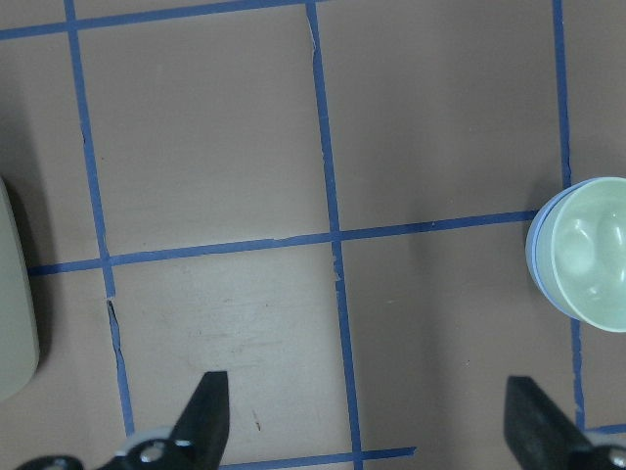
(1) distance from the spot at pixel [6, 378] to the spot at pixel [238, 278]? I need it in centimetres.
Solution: 25.0 centimeters
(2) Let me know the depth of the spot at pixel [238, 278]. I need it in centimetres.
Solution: 47.7 centimeters
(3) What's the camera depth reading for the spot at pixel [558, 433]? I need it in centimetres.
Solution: 11.2 centimeters
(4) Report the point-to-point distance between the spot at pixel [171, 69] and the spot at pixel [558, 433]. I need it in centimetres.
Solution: 45.9 centimeters
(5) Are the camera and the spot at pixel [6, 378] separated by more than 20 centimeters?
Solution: yep
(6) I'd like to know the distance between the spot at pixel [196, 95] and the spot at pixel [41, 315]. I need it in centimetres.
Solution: 28.7 centimeters
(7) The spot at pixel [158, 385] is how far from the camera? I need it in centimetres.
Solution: 49.0 centimeters
